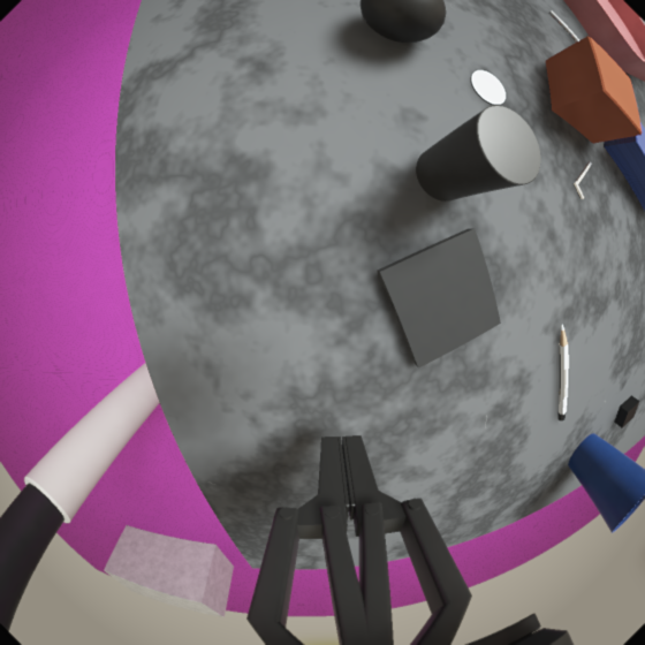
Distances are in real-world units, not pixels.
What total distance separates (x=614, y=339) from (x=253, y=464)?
0.319 m

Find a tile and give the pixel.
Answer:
(441, 296)

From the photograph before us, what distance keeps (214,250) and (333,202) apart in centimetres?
6.0

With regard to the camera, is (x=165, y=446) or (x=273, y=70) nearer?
(x=273, y=70)

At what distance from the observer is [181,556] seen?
1266mm

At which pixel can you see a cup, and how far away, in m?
[587,468], 0.156 m

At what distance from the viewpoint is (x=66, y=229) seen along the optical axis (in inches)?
31.51

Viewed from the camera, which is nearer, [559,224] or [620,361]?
[559,224]

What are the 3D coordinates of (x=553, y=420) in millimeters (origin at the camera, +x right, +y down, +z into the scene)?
(197, 84, 165)

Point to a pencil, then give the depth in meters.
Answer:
[563, 376], 0.145 meters

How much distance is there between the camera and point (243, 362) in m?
0.138

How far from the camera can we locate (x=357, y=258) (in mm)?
125

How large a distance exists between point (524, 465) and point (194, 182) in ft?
1.064

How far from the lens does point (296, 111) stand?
103 mm

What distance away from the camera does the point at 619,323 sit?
0.142 metres

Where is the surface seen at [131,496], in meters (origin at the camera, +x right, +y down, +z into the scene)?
(-1.300, 1.190, 1.282)

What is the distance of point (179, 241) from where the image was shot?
0.119 metres

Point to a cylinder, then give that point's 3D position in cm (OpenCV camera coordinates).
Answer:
(480, 157), at (4.8, -5.0, 6.3)

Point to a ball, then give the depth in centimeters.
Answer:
(400,27), 6.8 centimeters

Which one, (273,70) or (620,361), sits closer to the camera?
(273,70)

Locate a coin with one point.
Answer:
[487,88]

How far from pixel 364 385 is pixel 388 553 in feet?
0.723

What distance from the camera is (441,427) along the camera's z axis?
6.15 inches
